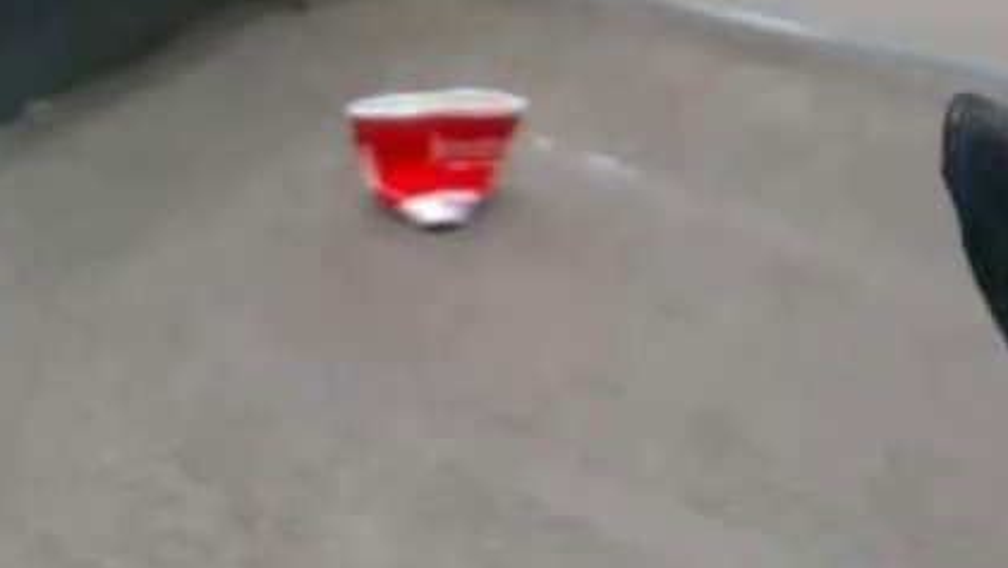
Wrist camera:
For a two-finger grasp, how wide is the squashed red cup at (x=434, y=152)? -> around 0.128 m
